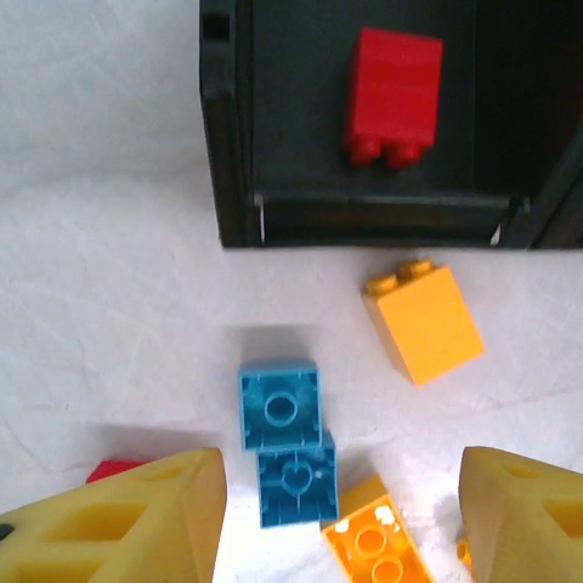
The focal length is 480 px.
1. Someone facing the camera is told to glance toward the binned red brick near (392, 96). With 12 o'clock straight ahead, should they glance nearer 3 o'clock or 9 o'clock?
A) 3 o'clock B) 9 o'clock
B)
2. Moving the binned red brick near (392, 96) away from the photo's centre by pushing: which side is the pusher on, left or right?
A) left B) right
A)
